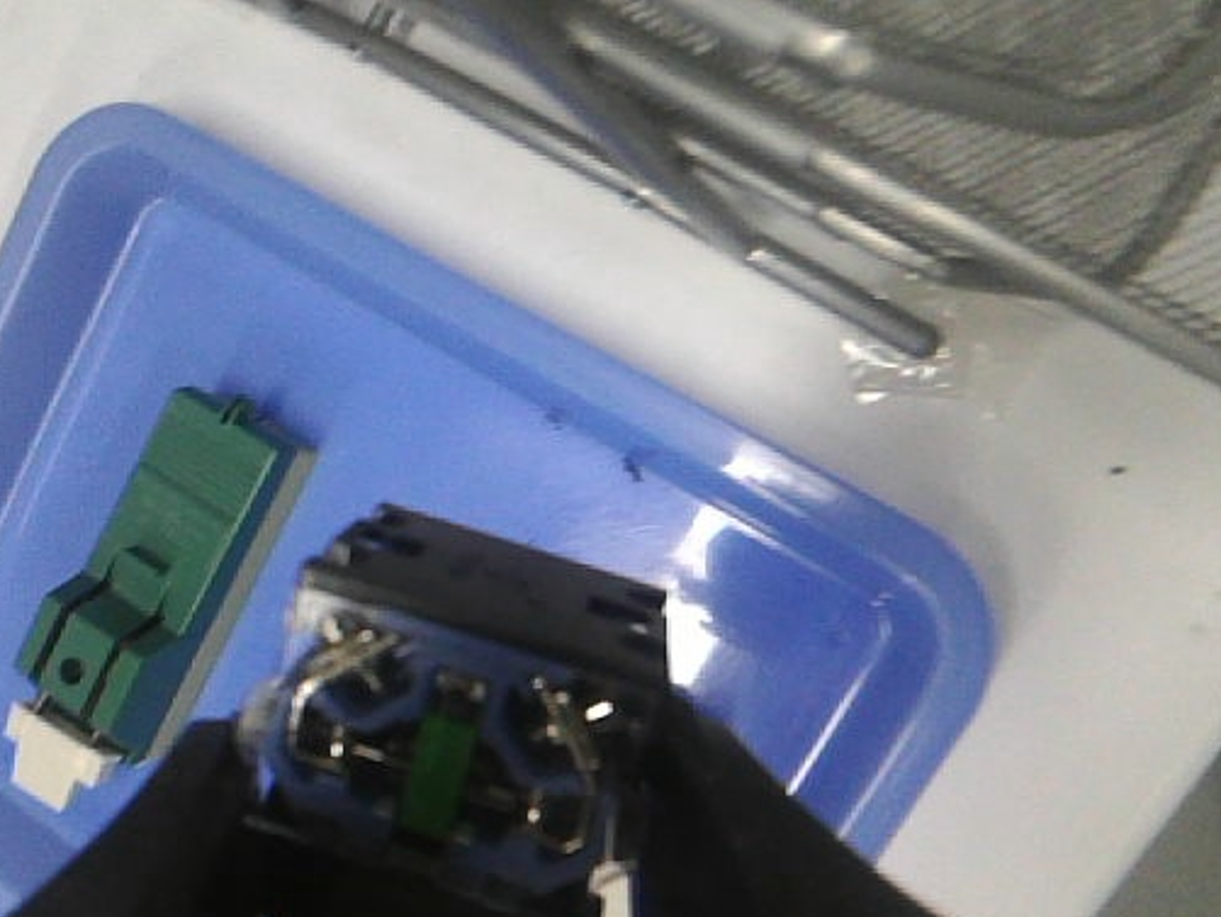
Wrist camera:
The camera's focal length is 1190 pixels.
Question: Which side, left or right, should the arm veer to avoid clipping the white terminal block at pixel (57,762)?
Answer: right

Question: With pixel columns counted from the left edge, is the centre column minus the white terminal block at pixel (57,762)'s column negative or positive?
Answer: positive

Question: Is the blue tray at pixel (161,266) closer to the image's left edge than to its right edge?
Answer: yes

